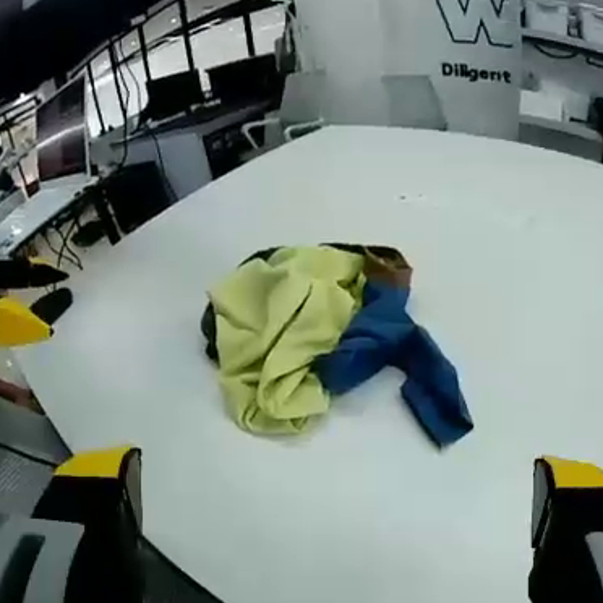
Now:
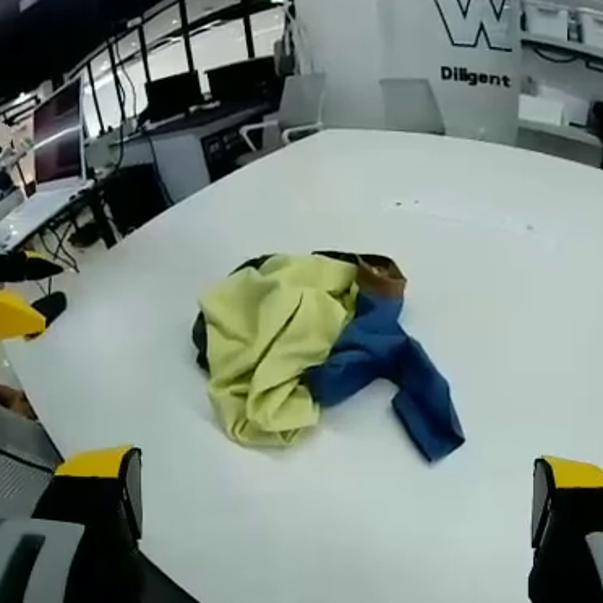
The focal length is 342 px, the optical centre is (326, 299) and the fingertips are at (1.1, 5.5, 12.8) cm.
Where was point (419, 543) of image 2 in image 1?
[428, 530]
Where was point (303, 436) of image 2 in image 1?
[314, 424]
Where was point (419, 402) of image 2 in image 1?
[427, 389]
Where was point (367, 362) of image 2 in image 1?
[376, 349]
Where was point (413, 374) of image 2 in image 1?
[421, 361]
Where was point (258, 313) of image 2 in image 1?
[268, 303]
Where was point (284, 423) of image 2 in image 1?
[294, 411]
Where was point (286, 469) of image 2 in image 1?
[296, 456]
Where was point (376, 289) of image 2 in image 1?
[383, 279]
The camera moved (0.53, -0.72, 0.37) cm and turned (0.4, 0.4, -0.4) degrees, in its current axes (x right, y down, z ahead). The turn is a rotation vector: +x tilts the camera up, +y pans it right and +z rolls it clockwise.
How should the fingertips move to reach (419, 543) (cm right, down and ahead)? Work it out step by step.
Same point in image 1: (428, 530)
Lens distortion: too large to triangulate
Estimated depth: about 18.0 cm
Right of the camera: about 6.2 cm
Down from the camera: about 16.3 cm
From the fingertips = (right, down, depth) - fingertips = (6.2, 16.3, 18.0) - (1.1, 5.5, 12.8) = (5.1, 10.8, 5.2) cm
Would the fingertips close on that exact spot? no
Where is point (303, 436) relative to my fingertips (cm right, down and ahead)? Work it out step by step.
Same point in image 1: (314, 424)
Lens distortion: small
Without the rotation = (314, 424) rotated by (-0.4, -0.4, 0.4) degrees = (311, 427)
Shift in y = 427 - 436 = -9 px, too small to triangulate
Estimated depth: about 25.8 cm
Right of the camera: about -1.8 cm
Down from the camera: about 11.0 cm
From the fingertips = (right, down, depth) - fingertips = (-1.8, 11.0, 25.8) - (1.1, 5.5, 12.8) = (-2.9, 5.5, 13.0) cm
Would the fingertips close on that exact spot? no
